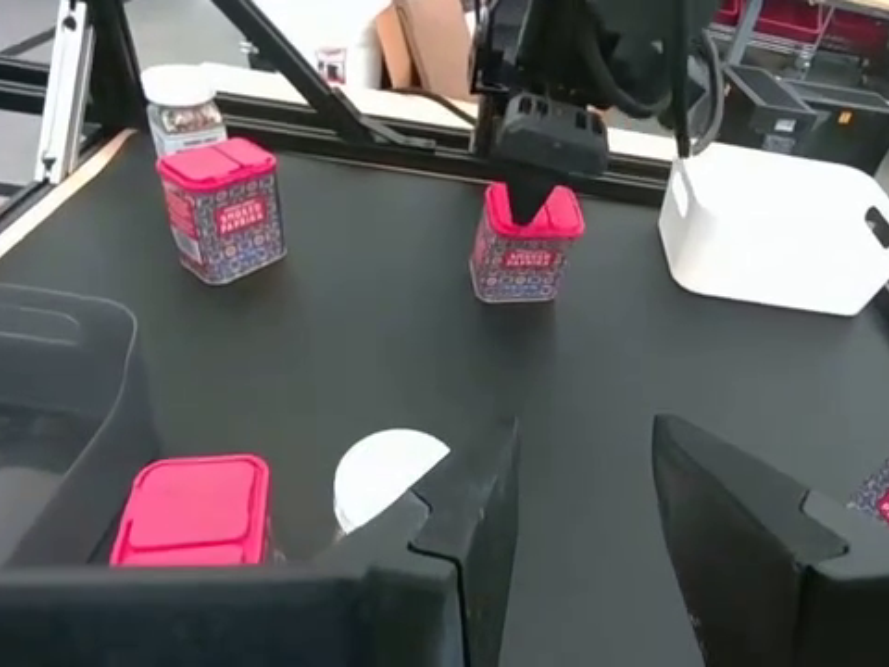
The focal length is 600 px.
Q: Before I do anything, I need to know how wide the pink-lidded paprika tin at x=221, y=175 is. Report lengths in centimetres.
A: 6.9
Q: Need the farther of the pink lid at x=197, y=508 and the pink-lidded paprika tin at x=221, y=175 from the camera.
A: pink-lidded paprika tin
